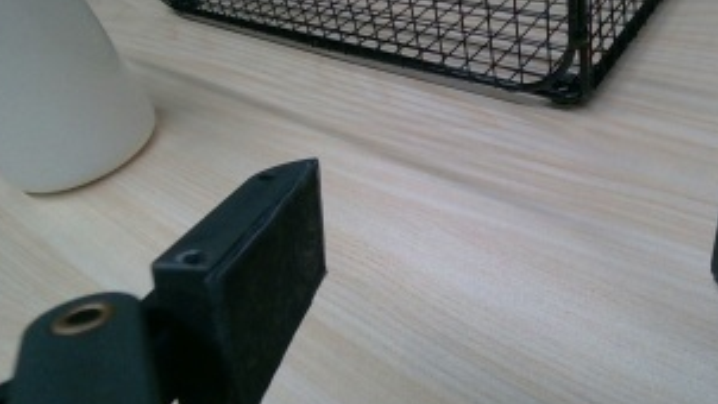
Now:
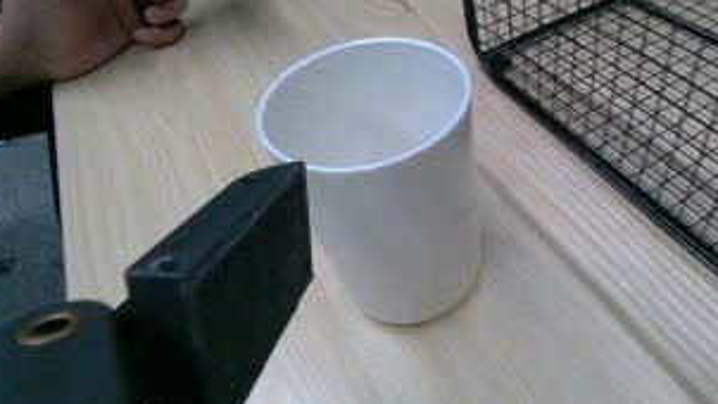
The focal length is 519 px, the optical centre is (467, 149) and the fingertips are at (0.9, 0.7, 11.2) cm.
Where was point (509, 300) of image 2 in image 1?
[189, 140]
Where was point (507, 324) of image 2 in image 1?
[185, 155]
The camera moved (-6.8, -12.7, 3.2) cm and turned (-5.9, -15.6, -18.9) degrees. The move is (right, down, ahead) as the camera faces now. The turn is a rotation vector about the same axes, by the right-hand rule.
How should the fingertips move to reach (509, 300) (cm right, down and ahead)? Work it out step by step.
Match in image 1: (189, 140)
Lens distortion: small
Corrected for the turn = (189, 140) rotated by (5.9, 15.6, 18.9) degrees = (371, 30)
Shift in y = 30 − 300 = -270 px
Pixels from centre = 30 − 149 = -119 px
Depth = (focal length × move down − pixels from centre × move ahead) / shift = (519 × (-12.7) − (-119) × 3.2) / (-270) = (-6591.3 − (-380.8)) / (-270) = -6210.5 / (-270) = 23.0 cm
Right of the camera = (x − centre x) × depth / focal length = (509 − 467) × 23.0 / 519 = 1.9 cm
Down from the camera = (y − centre y) × depth / focal length = (300 − 149) × 23.0 / 519 = 6.7 cm
From the fingertips = (right, down, depth) − fingertips = (1.9, 6.7, 23.0) − (0.9, 0.7, 11.2) = (1.0, 6.0, 11.8) cm
If I closed now, would that point be between the fingertips? no
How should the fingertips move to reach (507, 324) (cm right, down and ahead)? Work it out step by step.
Match in image 1: (185, 155)
Lens distortion: small
Corrected for the turn = (185, 155) rotated by (5.9, 15.6, 18.9) degrees = (364, 42)
Shift in y = 42 − 324 = -282 px
Pixels from centre = 42 − 149 = -107 px
Depth = (focal length × move down − pixels from centre × move ahead) / shift = (519 × (-12.7) − (-107) × 3.2) / (-282) = (-6591.3 − (-342.4)) / (-282) = -6248.9 / (-282) = 22.2 cm
Right of the camera = (x − centre x) × depth / focal length = (507 − 467) × 22.2 / 519 = 1.7 cm
Down from the camera = (y − centre y) × depth / focal length = (324 − 149) × 22.2 / 519 = 7.5 cm
From the fingertips = (right, down, depth) − fingertips = (1.7, 7.5, 22.2) − (0.9, 0.7, 11.2) = (0.8, 6.8, 11.0) cm
If I closed now, would that point be between the fingertips? no
